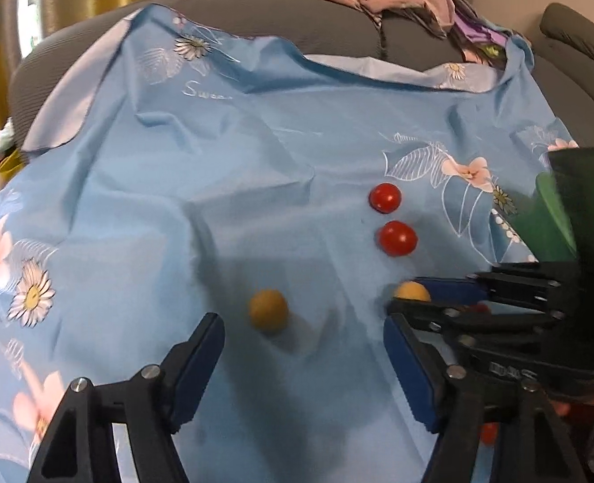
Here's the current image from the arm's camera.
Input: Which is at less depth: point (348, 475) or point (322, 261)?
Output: point (348, 475)
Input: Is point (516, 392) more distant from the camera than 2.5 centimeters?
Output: yes
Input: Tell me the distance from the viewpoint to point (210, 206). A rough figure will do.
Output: 20 centimeters
